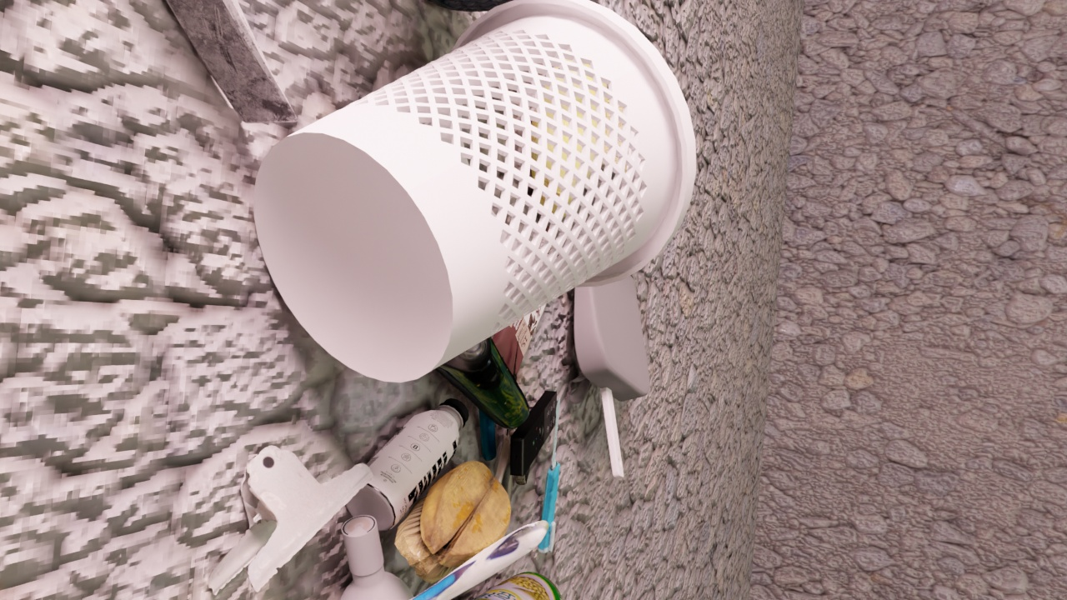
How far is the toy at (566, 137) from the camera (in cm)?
70.3
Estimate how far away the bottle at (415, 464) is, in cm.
52.9
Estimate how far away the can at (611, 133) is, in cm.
76.2
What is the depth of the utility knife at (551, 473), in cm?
77.4
